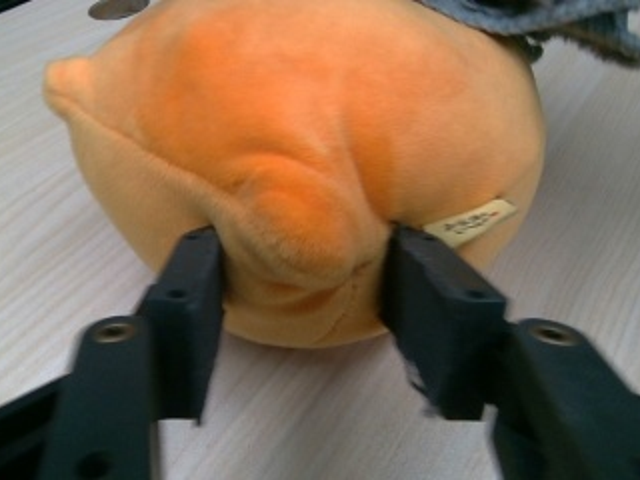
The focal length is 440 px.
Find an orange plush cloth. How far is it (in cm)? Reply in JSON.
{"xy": [295, 123], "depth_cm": 8.7}
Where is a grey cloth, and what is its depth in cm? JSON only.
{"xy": [587, 23], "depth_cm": 12.5}
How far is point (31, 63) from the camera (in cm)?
30.0
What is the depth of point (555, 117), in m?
0.220
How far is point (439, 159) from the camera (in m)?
0.100
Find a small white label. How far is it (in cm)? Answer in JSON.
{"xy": [465, 225], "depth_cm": 9.8}
